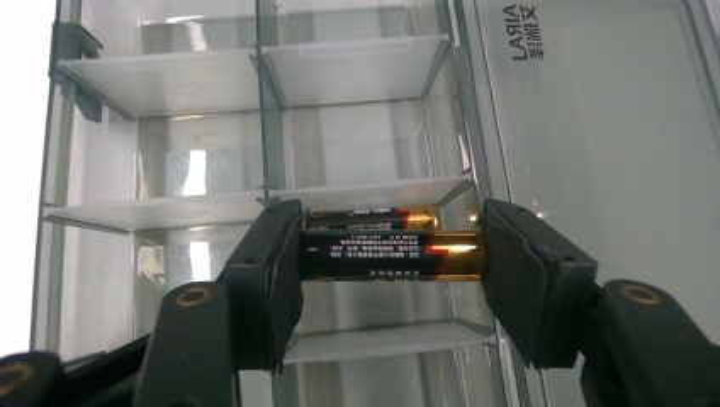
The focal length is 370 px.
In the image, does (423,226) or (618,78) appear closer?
(423,226)

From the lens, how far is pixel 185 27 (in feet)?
0.548

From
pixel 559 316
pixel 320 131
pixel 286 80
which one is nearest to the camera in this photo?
pixel 559 316

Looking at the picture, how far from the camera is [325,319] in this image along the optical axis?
0.473 ft

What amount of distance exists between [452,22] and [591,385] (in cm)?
11.0

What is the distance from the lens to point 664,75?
16.8 cm

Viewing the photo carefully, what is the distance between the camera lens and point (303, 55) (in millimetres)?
123

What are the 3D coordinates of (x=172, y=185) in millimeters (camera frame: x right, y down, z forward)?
(-78, -7, 153)

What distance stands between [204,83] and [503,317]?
0.125m

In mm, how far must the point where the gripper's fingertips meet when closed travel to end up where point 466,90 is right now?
51

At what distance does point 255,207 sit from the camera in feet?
0.405

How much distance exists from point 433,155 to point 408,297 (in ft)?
0.198

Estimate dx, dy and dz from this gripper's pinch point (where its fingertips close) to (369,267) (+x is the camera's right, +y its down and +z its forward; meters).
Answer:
(-0.007, 0.008, -0.028)

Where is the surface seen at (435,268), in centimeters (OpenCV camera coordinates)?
(1.7, 1.5, 8.4)

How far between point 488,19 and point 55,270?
0.616 ft

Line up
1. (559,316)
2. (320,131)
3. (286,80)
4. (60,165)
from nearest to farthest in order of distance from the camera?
(559,316) < (60,165) < (286,80) < (320,131)

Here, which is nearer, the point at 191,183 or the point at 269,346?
the point at 269,346

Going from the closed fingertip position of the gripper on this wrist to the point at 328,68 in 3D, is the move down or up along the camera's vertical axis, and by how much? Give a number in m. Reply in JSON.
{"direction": "up", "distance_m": 0.055}

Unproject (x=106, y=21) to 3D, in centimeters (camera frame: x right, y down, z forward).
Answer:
(-11.5, -8.3, 16.7)

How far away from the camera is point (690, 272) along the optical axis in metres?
0.151

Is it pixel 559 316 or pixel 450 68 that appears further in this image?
pixel 450 68

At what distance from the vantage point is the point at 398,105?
0.161 meters

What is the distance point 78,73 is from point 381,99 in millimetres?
109

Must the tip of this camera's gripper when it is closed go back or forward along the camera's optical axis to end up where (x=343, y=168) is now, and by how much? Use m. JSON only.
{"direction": "forward", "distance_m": 0.043}

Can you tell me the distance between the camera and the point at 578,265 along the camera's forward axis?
63 millimetres

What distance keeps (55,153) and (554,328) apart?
0.468 feet

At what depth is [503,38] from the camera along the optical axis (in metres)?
0.160
